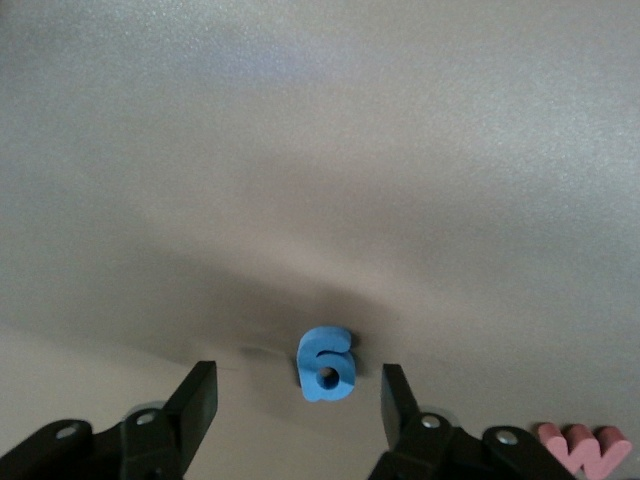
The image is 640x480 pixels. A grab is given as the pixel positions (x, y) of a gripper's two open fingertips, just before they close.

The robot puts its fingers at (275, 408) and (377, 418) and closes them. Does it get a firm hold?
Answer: No

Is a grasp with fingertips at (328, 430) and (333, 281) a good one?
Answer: Yes

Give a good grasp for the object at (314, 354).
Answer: [[276, 361], [380, 360]]

